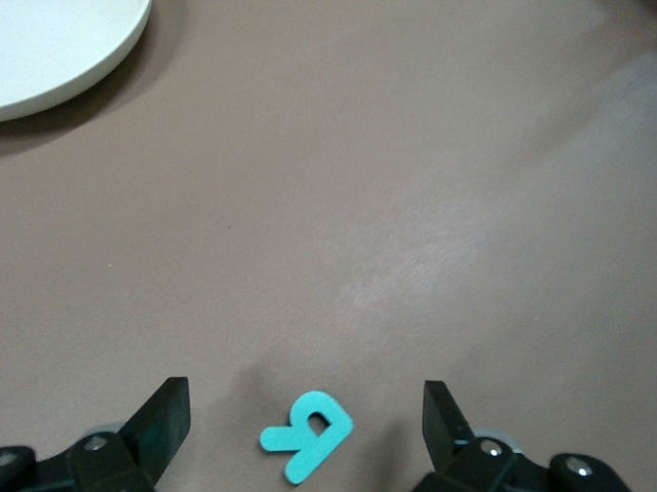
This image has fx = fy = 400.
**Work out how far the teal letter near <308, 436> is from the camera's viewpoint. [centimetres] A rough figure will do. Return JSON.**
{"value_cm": 16}

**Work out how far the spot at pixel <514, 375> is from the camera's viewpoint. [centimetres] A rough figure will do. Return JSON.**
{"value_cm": 18}

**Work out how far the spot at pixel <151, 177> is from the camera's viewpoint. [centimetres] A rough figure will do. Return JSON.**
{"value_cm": 22}

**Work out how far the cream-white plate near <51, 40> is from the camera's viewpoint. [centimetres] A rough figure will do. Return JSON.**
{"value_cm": 25}

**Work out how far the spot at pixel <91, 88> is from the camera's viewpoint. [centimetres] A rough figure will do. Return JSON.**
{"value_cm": 24}

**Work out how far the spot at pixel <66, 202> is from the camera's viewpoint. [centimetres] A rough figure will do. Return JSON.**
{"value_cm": 21}

